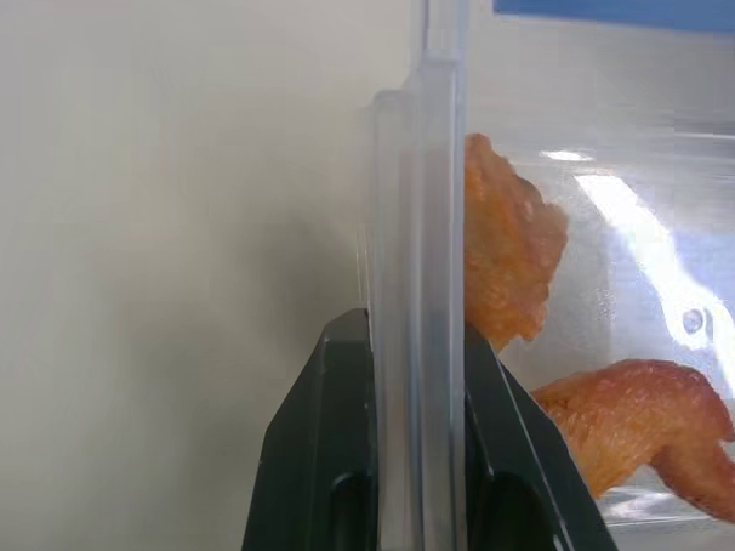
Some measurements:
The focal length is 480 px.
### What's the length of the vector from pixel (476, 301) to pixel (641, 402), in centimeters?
4.3 cm

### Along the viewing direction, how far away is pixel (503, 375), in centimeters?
7.1 cm

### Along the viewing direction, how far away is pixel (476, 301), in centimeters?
8.8 cm

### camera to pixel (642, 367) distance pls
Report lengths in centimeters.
10.2 cm

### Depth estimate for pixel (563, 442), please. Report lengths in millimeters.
64 mm

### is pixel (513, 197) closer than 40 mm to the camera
no

